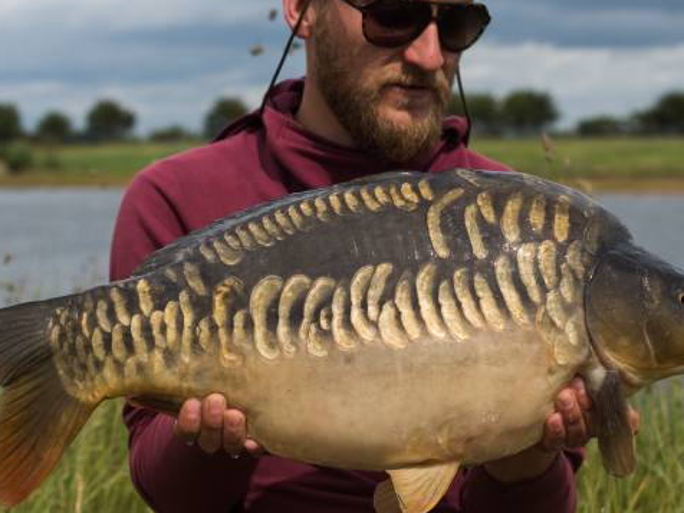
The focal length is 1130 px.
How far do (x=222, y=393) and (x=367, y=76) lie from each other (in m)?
0.82

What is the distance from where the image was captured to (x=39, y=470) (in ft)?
5.73

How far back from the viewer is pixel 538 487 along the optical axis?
202 centimetres

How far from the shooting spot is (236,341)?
164 centimetres

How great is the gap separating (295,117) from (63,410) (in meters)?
1.01

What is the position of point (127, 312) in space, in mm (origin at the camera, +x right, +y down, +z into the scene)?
(-319, 83, 1683)

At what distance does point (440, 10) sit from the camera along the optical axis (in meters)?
2.18

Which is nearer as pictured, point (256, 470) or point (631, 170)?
point (256, 470)

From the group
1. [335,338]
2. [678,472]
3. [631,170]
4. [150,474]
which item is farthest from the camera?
[631,170]

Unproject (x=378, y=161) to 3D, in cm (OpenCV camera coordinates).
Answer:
(7, -19, 229)

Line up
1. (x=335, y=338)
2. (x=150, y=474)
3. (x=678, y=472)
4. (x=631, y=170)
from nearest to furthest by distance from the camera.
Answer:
(x=335, y=338) → (x=150, y=474) → (x=678, y=472) → (x=631, y=170)

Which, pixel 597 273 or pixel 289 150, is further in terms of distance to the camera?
pixel 289 150

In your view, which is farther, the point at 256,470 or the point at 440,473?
the point at 256,470

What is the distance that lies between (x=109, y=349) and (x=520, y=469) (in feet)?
2.47

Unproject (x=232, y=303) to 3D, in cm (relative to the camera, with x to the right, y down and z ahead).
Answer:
(-16, 7, 165)

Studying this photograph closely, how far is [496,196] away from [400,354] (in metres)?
0.28

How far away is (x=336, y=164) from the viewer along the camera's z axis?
2290 mm

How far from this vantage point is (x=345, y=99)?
2.24 m

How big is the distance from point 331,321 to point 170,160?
0.80m

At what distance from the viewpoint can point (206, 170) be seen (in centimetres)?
229

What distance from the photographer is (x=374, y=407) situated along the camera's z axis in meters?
1.62

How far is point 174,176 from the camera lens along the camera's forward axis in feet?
7.45

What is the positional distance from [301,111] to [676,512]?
59.5 inches
